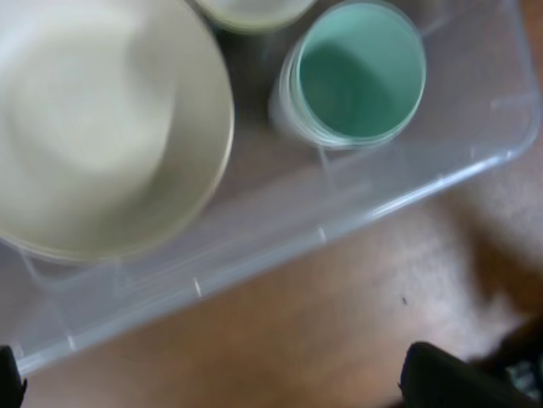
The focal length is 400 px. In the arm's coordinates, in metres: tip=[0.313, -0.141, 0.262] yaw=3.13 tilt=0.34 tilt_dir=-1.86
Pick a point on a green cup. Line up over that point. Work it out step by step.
Green cup: pixel (360, 72)
Going straight down, the gripper lands at: (187, 222)
Offset right in the picture ≈ 0.125 m
Offset up in the picture ≈ 0.118 m
Picture right, in the arm's axes = (cos(yaw), sin(yaw)) = (cos(3.13), sin(3.13)) = (-1.000, 0.012)
Picture up, in the arm's axes = (-sin(yaw), cos(yaw)) = (-0.012, -1.000)
Move = offset right · picture right + offset up · picture up = 0.125 · (-1.000, 0.012) + 0.118 · (-0.012, -1.000) = (-0.126, -0.116) m
Goal = tip + move = (0.313, -0.141) + (-0.126, -0.116) = (0.187, -0.257) m
Length of the move = √((-0.126)² + (-0.116)²) = 0.171 m
Already lined up (within 0.02 m)? 0.171 ≥ 0.02, so no
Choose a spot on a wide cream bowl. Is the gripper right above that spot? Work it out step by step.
Wide cream bowl: pixel (73, 124)
Going straight down, the gripper lands at: (187, 222)
Offset right in the picture ≈ -0.090 m
Offset up in the picture ≈ 0.082 m
Picture right, in the arm's axes = (cos(yaw), sin(yaw)) = (cos(3.13), sin(3.13)) = (-1.000, 0.012)
Picture up, in the arm's axes = (-sin(yaw), cos(yaw)) = (-0.012, -1.000)
Move = offset right · picture right + offset up · picture up = -0.090 · (-1.000, 0.012) + 0.082 · (-0.012, -1.000) = (0.089, -0.083) m
Goal = tip + move = (0.313, -0.141) + (0.089, -0.083) = (0.402, -0.224) m
Length of the move = √(0.089² + (-0.083)²) = 0.122 m
Lined up (within 0.02 m)? 0.122 ≥ 0.02, so no
